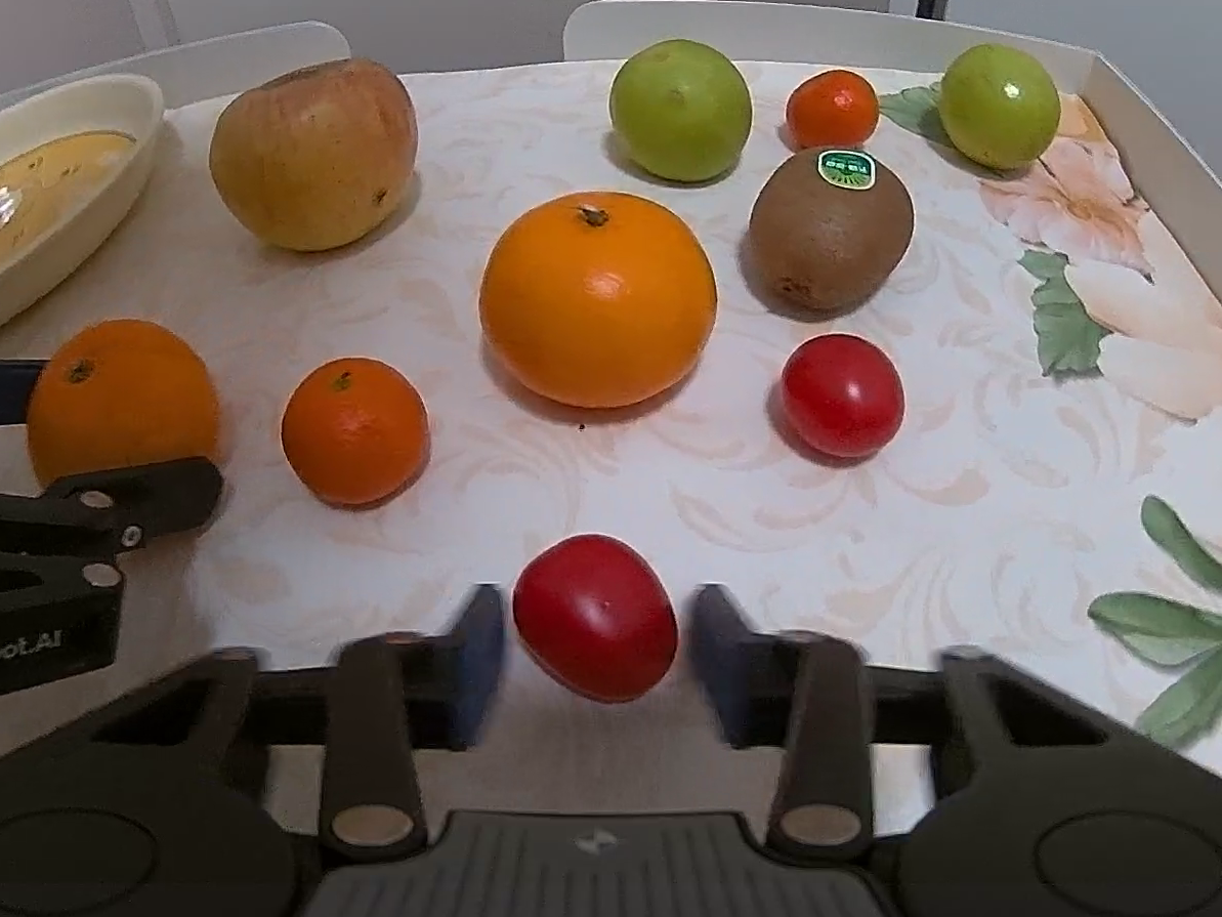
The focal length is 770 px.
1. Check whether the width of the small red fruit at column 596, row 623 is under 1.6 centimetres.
No
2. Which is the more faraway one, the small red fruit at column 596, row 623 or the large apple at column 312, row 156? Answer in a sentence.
Comparing how far the small red fruit at column 596, row 623 and the large apple at column 312, row 156 are from the camera, the farther is the large apple.
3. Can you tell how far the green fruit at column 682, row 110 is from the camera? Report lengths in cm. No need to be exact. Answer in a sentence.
The camera sees the green fruit at column 682, row 110 at a depth of 25 centimetres.
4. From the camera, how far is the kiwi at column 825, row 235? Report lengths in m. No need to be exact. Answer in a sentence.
The camera is separated from the kiwi at column 825, row 235 by 0.21 metres.
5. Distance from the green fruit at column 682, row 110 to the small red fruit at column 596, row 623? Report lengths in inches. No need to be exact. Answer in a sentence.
distance from the small red fruit at column 596, row 623 to the green fruit at column 682, row 110 is roughly 8 inches
